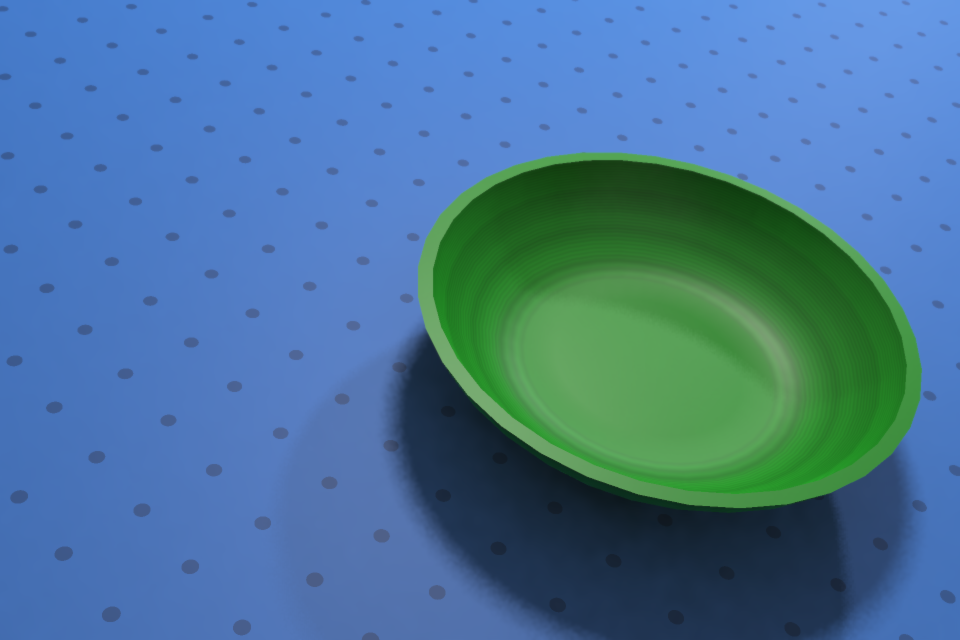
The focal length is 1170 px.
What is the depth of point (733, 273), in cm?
26.7
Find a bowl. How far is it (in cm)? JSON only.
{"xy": [668, 332], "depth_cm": 25.4}
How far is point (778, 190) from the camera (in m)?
0.307
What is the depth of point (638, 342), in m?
0.251
